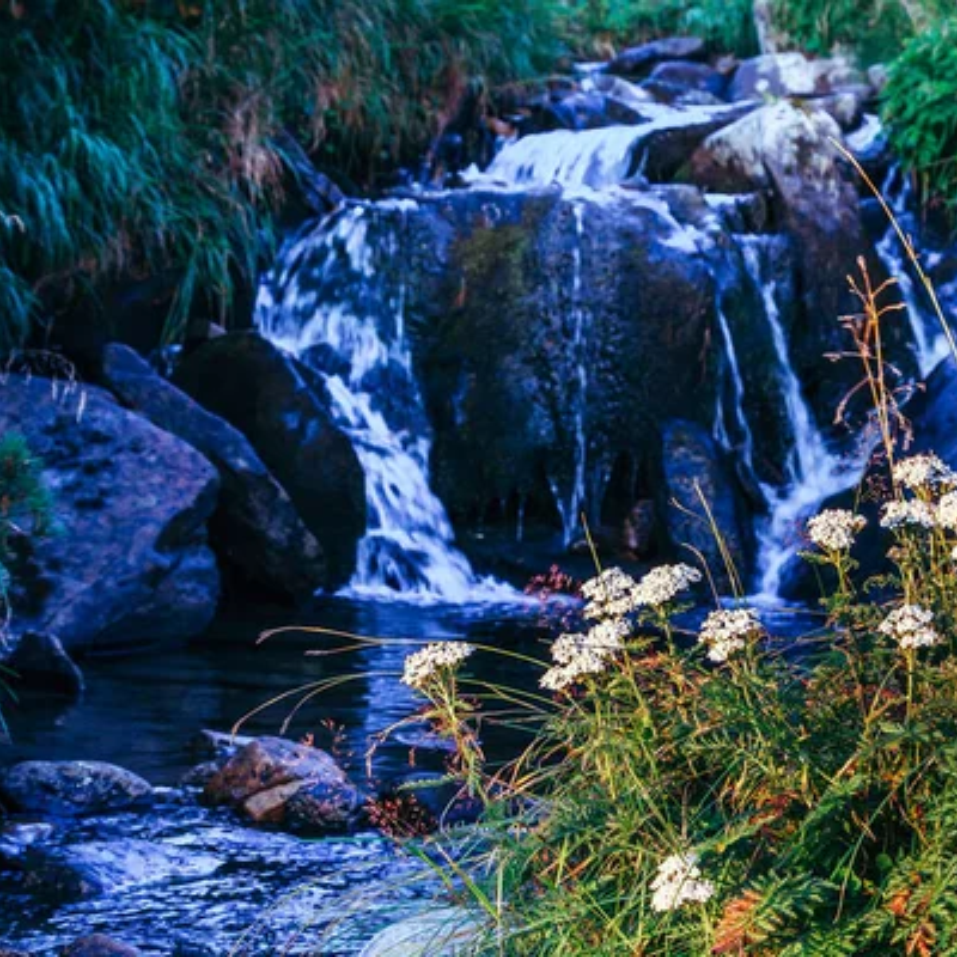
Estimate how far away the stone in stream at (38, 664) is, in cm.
632.8
